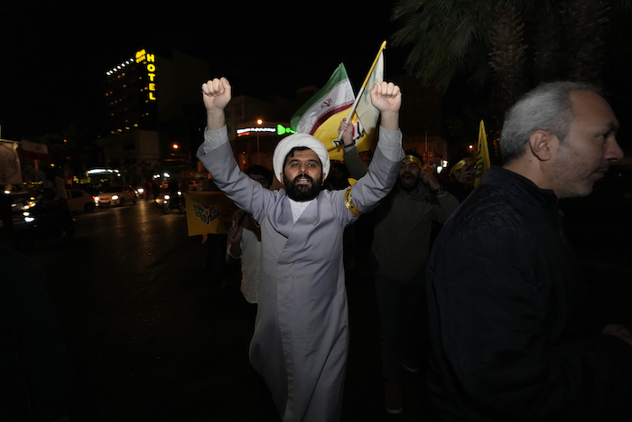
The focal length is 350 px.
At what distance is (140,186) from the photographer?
128 ft

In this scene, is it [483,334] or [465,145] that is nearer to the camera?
[483,334]

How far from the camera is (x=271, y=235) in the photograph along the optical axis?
2.35 m

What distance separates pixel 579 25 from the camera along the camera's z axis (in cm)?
507

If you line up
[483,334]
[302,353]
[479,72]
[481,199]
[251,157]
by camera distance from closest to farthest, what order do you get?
1. [483,334]
2. [481,199]
3. [302,353]
4. [479,72]
5. [251,157]

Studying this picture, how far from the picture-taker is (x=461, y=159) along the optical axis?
616cm

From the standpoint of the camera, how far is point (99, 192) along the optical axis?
25.1 m

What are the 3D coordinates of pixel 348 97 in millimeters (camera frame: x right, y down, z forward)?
(369, -1310, 4004)

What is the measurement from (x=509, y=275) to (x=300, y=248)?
134 centimetres

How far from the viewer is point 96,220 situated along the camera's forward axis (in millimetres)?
16547

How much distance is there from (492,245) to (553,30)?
6298mm

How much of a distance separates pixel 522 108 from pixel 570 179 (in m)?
0.32

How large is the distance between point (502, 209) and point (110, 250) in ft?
34.5

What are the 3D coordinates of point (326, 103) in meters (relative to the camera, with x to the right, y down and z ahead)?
(0.12, -1.28, 4.12)

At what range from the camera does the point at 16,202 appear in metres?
18.7

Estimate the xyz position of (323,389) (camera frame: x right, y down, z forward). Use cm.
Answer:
(5, 112, 220)

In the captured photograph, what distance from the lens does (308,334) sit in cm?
217

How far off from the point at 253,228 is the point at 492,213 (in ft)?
7.76

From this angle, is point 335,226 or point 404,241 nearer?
point 335,226

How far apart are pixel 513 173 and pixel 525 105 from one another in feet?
0.97

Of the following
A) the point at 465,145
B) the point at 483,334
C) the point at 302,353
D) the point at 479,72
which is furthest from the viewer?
the point at 465,145

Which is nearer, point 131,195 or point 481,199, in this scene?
point 481,199

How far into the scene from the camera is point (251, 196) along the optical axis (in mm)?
2359
